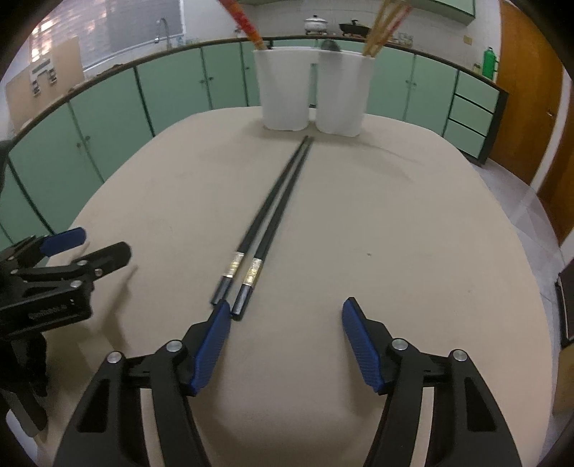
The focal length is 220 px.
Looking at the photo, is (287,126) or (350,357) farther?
(287,126)

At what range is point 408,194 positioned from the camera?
19.1 cm

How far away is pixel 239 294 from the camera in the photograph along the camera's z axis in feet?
0.420

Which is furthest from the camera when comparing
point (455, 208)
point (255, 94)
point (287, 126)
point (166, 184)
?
point (255, 94)

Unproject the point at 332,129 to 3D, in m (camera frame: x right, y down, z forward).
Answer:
(0.063, -0.159, 0.271)

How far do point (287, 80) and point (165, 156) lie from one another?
197 mm

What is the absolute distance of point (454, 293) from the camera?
12.2 centimetres

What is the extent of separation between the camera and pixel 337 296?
0.129 m

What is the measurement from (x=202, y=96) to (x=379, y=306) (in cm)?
167.4

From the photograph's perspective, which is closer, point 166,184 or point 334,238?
point 334,238

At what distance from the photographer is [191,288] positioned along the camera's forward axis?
134 mm

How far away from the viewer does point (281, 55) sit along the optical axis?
189 millimetres

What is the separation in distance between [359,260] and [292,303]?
55 millimetres

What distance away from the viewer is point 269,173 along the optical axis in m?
0.213

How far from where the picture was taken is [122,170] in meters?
0.258

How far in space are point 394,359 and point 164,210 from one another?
0.692ft

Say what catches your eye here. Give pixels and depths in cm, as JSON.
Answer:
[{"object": "table", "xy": [394, 215], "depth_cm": 17.2}, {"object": "white two-cup holder", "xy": [286, 89], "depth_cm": 23.2}]

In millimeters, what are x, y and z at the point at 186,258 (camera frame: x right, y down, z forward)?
(-74, 10, 150)
